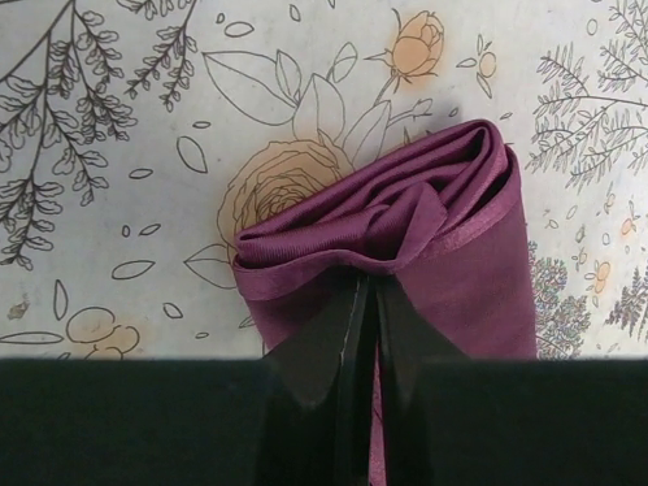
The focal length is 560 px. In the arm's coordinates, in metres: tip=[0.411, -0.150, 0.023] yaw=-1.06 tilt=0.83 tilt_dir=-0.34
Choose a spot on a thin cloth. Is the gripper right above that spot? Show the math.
Thin cloth: pixel (420, 217)
Going straight down, the gripper lands at: (344, 258)
Gap right in the image ≈ 0.007 m
Gap up in the image ≈ 0.018 m
Image right, in the arm's axes = (cos(yaw), sin(yaw)) = (cos(-1.06), sin(-1.06)) = (0.489, -0.872)
Image up, in the arm's axes = (-sin(yaw), cos(yaw)) = (0.872, 0.489)
Move = gap right × image right + gap up × image up = 0.007 × (0.489, -0.872) + 0.018 × (0.872, 0.489) = (0.019, 0.003) m
New position = tip + move = (0.411, -0.150) + (0.019, 0.003) = (0.430, -0.147) m
Length of the move = √(0.019² + 0.003²) = 0.019 m
Lined up (within 0.02 m)? 0.019 < 0.02, so yes
